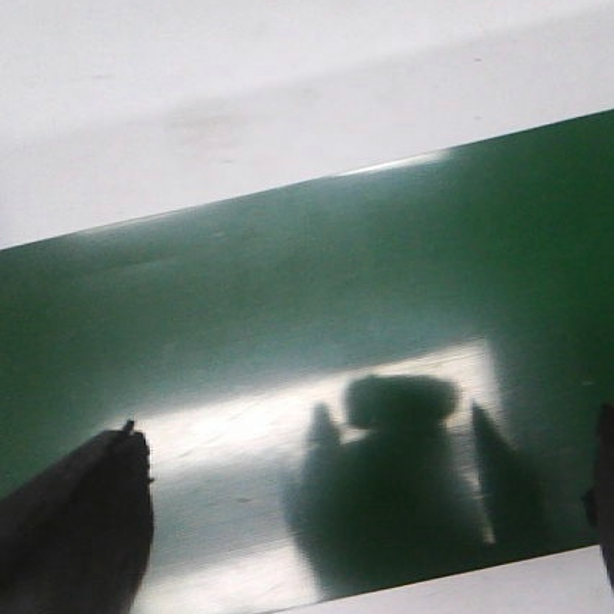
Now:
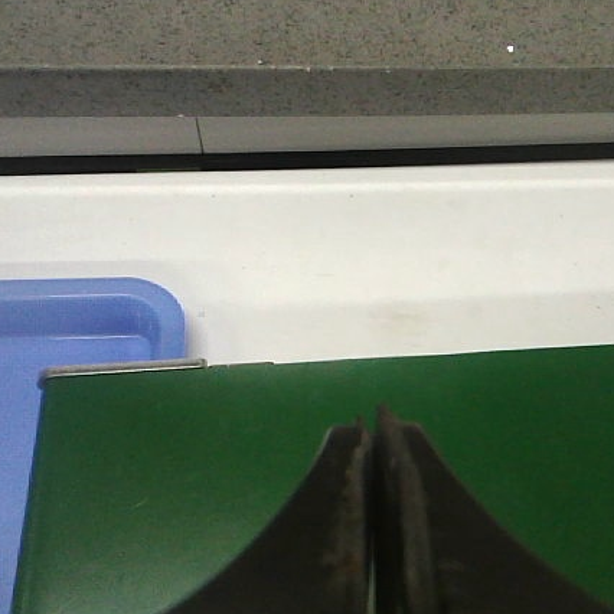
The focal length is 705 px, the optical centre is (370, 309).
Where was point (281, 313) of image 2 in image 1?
[51, 142]
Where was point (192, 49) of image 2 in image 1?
out of view
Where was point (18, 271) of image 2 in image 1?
out of view
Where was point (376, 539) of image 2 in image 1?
on the gripper
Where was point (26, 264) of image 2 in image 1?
out of view
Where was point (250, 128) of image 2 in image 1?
out of view
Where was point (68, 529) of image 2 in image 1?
out of view
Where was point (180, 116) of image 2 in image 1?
out of view
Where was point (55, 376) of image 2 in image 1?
out of view
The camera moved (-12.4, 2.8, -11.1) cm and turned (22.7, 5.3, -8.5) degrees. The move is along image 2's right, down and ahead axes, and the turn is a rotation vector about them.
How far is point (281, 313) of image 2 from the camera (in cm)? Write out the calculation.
Same point in image 1: (51, 142)
Lens distortion: small
With the camera's turn undone = (51, 142) rotated by (-22.7, -5.3, 8.5) degrees = (-13, 372)
Parallax in x = -13 − 281 = -294 px
Pixels from centre = -13 − 370 = -383 px
Depth = (focal length × move right − pixels from centre × move ahead) ÷ parallax = (705 × (-12.4) − (-383) × (-11.1)) ÷ (-294) = (-8742 − 4251.3) ÷ (-294) = -12993.3 ÷ (-294) = 44.2 cm
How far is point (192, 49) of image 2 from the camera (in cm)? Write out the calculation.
Same point in image 1: out of view, so can't triangulate
Estimated depth ≈ 42.5 cm
